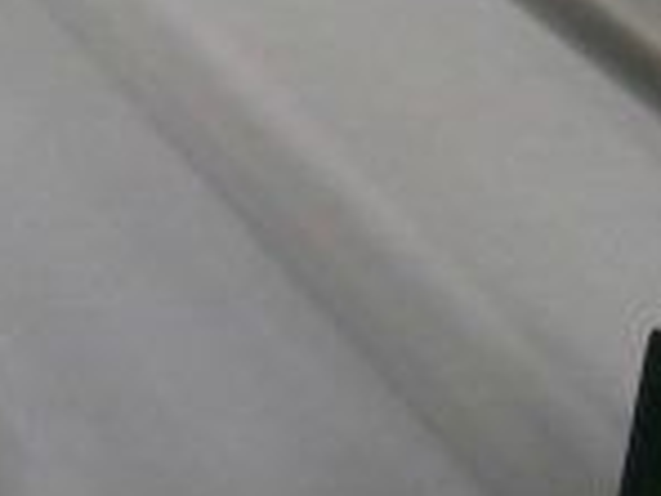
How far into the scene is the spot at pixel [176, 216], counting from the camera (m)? approximately 0.144 m
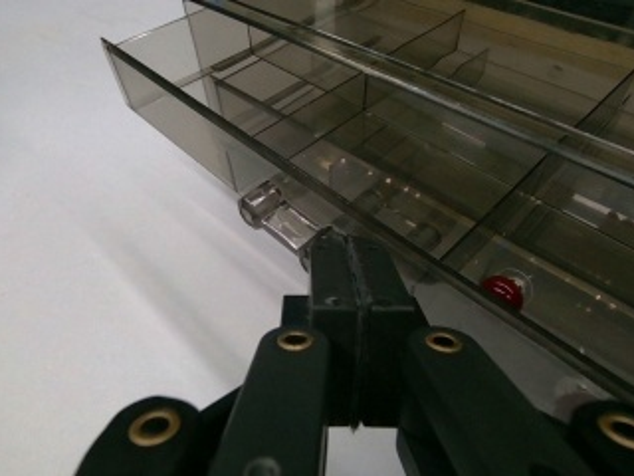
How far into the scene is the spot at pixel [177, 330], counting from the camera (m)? approximately 0.195 m
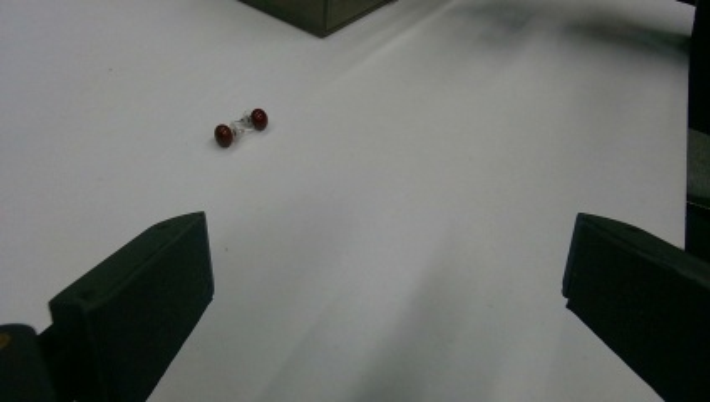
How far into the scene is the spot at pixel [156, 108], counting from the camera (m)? approximately 0.207 m
